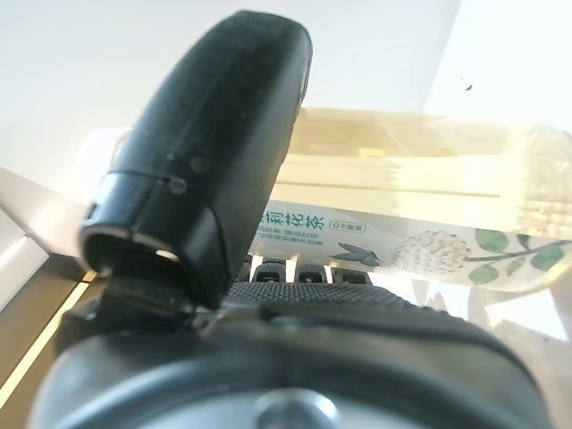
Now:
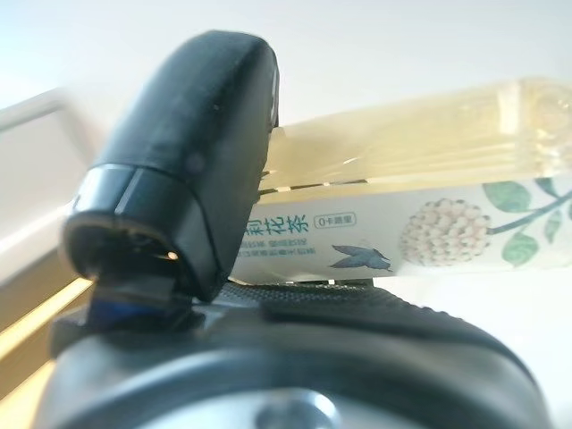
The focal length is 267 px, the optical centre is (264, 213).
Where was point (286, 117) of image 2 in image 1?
hidden
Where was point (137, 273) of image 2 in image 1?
on the gripper
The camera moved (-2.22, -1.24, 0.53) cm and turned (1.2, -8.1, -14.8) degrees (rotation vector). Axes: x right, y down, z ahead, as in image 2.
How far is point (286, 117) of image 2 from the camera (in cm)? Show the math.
Same point in image 1: hidden, so can't triangulate
Estimated depth ~ 33.7 cm
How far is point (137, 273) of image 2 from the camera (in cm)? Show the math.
Same point in image 1: it moves with the camera, so can't triangulate
Estimated depth ~ 5.6 cm
